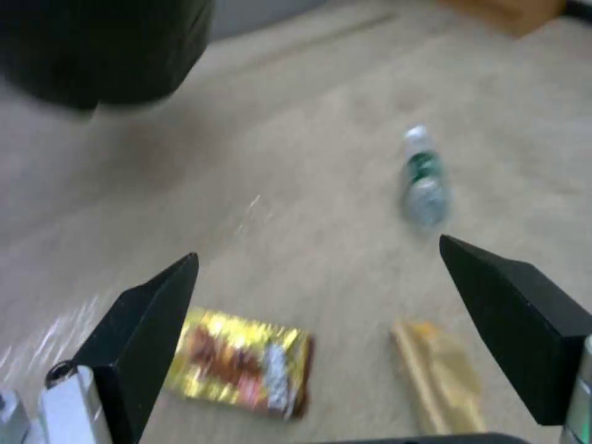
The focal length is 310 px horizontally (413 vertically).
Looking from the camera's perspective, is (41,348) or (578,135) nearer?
(41,348)

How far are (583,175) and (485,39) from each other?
0.477 m

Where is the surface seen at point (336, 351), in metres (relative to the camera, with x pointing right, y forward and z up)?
(0.045, 0.335, -0.110)

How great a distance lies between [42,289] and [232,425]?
0.865 ft

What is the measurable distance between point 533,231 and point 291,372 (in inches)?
15.98

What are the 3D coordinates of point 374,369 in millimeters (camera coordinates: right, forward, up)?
(84, 327, -122)

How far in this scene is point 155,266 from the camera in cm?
38.5

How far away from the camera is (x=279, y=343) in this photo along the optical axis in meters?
0.325

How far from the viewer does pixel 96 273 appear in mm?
374

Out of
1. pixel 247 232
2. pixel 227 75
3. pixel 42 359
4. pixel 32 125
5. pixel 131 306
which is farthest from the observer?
pixel 227 75

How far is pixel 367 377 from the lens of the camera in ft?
1.053

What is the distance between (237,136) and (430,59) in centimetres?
54.4

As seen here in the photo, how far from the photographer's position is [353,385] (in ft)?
1.037

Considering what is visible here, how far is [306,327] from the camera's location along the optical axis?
0.349m

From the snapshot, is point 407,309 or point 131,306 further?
point 407,309

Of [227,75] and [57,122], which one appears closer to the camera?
[57,122]

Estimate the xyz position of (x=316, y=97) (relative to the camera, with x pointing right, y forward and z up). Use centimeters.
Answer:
(4.3, 64.3, 19.2)

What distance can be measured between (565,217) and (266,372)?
0.502 m

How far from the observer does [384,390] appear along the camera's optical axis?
0.314 m

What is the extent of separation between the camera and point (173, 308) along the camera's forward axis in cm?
10.3

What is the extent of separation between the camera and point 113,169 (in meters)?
0.483

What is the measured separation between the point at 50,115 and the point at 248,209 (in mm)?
422

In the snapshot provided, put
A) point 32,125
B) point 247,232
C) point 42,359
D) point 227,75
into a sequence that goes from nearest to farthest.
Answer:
1. point 42,359
2. point 247,232
3. point 32,125
4. point 227,75
